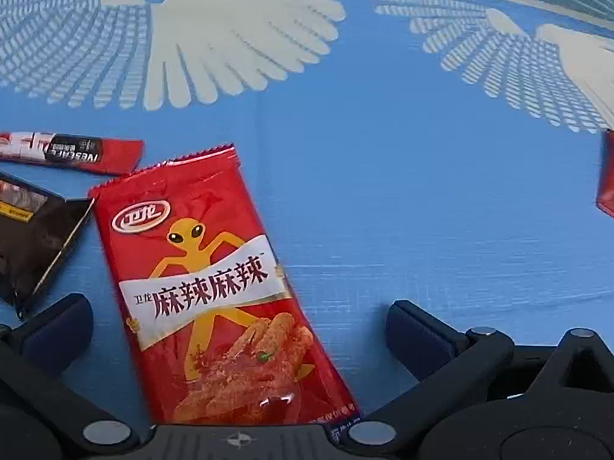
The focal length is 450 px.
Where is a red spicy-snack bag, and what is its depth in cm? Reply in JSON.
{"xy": [226, 345], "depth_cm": 13.1}
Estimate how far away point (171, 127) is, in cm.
20.9
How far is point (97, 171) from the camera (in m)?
0.184
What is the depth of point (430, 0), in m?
0.295
